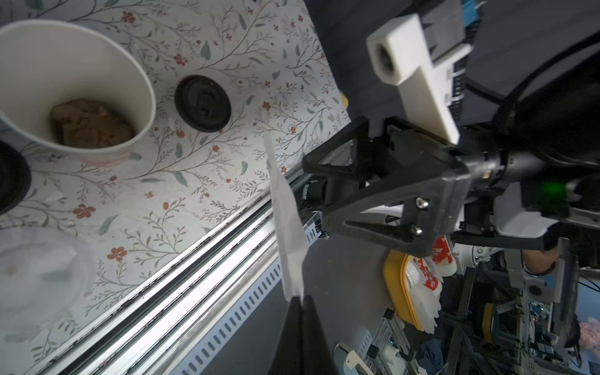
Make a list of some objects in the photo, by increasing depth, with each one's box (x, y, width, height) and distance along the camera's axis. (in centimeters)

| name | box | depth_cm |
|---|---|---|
| brown clay lump | [50, 99, 85, 49] | 21.0 |
| black plastic lid | [174, 75, 57, 57] | 34.4 |

